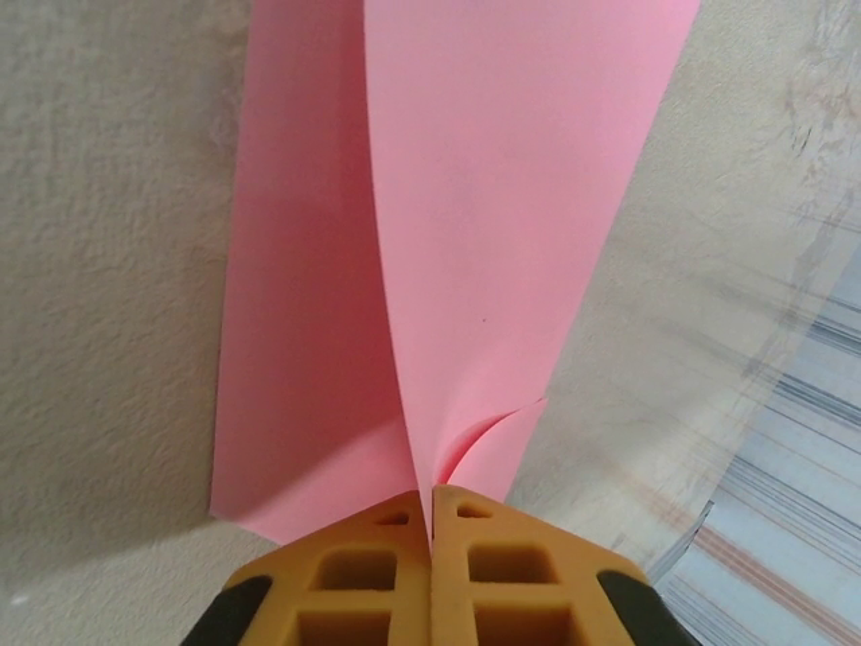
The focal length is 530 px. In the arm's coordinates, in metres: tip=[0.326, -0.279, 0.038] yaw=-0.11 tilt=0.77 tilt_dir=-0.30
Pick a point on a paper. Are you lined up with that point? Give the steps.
Paper: at (366, 393)
Going straight down, the gripper lands at: (369, 456)
Offset right in the picture ≈ 0.000 m
Offset up in the picture ≈ 0.017 m
Picture right, in the arm's axes = (cos(yaw), sin(yaw)) = (cos(-0.11), sin(-0.11)) = (0.994, -0.110)
Picture up, in the arm's axes = (-sin(yaw), cos(yaw)) = (0.110, 0.994)
Move = offset right × picture right + offset up × picture up = 0.000 × (0.994, -0.110) + 0.017 × (0.110, 0.994) = (0.002, 0.017) m
Goal = tip + move = (0.326, -0.279) + (0.002, 0.017) = (0.328, -0.262) m
Length of the move = √(0.002² + 0.017²) = 0.017 m
Lined up (within 0.02 m)? 0.017 < 0.02, so yes
